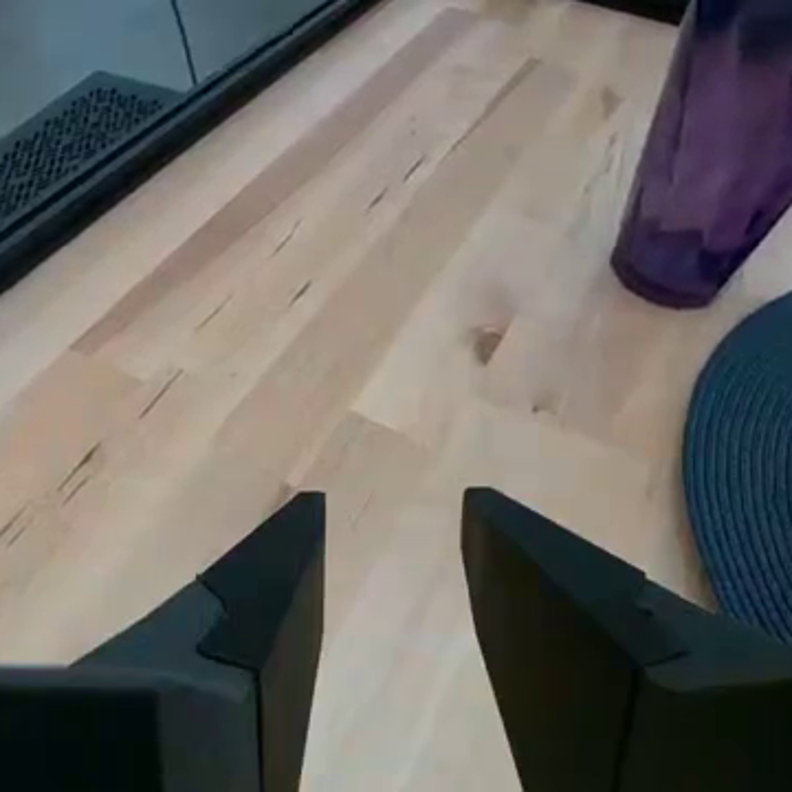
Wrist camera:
Along the gripper's pointing direction, the cup @ (784,64) lies ahead of the fingertips by 198 mm.
The side-to-side move that centers the gripper on the cup @ (784,64) is 159 mm right.
The up/down move of the end effector in its own frame that lines it up with the cup @ (784,64) is 85 mm up.
